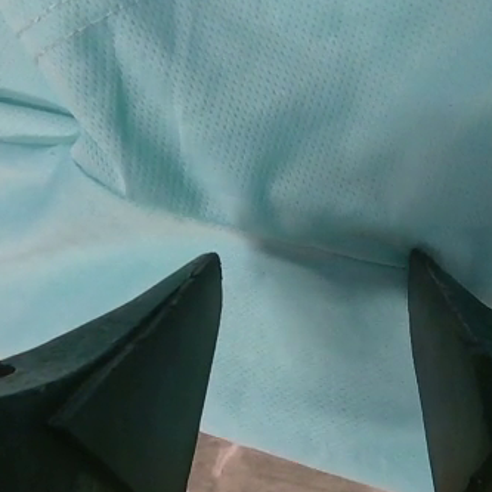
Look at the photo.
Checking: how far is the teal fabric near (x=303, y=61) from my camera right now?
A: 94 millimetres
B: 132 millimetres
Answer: B
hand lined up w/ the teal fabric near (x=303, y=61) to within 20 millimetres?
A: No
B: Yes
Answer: A
